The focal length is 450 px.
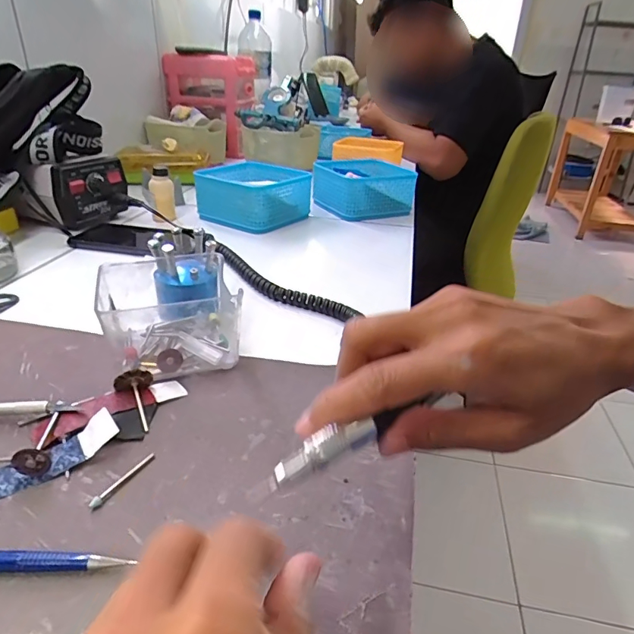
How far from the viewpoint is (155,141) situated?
99.2 cm

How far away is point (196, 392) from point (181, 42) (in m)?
1.010

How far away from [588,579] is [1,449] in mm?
1541

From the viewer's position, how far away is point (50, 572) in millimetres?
200

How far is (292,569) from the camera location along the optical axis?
159 mm

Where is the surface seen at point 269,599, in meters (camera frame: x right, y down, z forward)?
(-0.016, 0.095, 0.152)

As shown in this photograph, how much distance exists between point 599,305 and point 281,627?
22.4 cm

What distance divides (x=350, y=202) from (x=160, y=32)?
69.7cm

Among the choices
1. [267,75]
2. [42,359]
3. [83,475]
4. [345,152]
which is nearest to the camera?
[83,475]

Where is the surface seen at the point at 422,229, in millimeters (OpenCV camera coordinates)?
(320, -267, 1384)

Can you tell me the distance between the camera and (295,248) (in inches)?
26.88

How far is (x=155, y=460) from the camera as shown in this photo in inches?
10.26

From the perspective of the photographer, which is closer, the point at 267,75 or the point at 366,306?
the point at 366,306

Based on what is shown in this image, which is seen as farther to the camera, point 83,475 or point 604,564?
point 604,564

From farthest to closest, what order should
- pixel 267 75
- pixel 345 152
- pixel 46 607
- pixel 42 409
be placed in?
pixel 267 75
pixel 345 152
pixel 42 409
pixel 46 607

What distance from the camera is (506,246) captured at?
1406 millimetres

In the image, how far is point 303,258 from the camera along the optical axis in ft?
2.269

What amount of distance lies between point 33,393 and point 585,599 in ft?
5.030

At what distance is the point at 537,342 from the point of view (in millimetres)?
203

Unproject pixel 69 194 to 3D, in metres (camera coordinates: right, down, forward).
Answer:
(-0.309, -0.153, 0.567)

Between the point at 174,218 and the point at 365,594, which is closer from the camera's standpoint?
the point at 365,594

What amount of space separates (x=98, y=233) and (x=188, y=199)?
0.503 feet

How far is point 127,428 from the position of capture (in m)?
0.279
